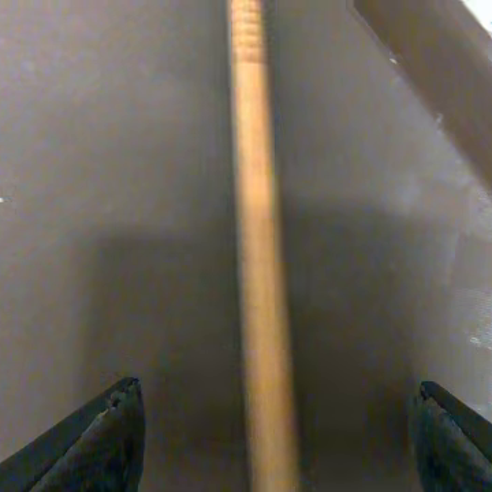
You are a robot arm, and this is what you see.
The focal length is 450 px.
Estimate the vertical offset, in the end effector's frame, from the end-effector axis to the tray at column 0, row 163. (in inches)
It's 1.6 inches up in the gripper's frame.

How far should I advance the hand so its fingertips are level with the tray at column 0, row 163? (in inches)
Still 1.8 inches.

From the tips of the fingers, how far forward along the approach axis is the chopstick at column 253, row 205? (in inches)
Still 1.3 inches.

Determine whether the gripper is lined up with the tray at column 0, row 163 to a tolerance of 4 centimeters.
No

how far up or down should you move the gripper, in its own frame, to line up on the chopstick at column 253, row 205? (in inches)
Move the gripper 1.3 inches up.

